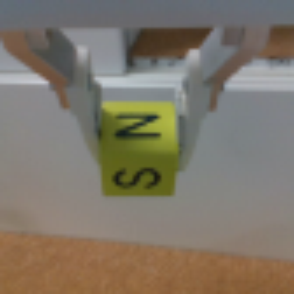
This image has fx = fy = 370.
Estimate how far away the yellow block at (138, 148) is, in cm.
17.8
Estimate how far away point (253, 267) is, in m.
0.47
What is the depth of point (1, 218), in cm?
52.8
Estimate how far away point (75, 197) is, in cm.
47.8
